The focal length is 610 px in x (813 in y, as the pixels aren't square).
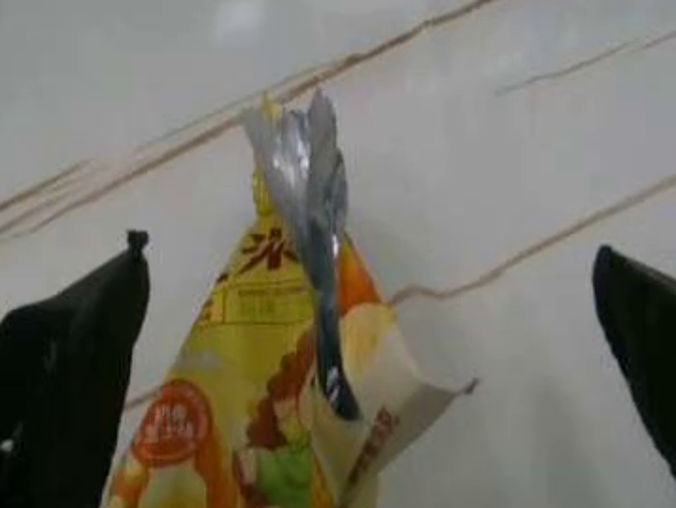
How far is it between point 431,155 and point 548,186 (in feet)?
0.119

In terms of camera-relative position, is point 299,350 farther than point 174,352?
No

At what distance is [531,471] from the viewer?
134mm

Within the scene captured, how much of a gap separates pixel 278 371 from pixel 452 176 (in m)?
0.088

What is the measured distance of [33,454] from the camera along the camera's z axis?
0.078 m

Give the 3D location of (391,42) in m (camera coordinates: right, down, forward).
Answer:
(0.020, -0.060, 0.235)

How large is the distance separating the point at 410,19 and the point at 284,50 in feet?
0.166

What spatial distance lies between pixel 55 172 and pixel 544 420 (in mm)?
186

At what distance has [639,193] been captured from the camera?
0.172 meters

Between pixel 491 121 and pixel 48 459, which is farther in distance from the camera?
pixel 491 121

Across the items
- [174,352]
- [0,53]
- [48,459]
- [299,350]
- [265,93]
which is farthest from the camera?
[0,53]

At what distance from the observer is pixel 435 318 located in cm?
16.1

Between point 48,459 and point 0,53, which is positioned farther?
point 0,53

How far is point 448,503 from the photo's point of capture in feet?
0.439

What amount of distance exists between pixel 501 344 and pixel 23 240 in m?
0.163

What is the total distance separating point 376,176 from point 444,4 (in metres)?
0.078

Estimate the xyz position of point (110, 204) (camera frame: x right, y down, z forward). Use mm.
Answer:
(-80, -13, 212)

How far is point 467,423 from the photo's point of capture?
0.469 feet

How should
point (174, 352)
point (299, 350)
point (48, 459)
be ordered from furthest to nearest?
1. point (174, 352)
2. point (299, 350)
3. point (48, 459)

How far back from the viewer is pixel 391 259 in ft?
0.573

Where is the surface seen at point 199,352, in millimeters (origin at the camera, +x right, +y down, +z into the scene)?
(-29, 15, 126)

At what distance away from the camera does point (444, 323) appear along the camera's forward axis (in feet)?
0.523

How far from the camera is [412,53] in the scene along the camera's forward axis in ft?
0.746
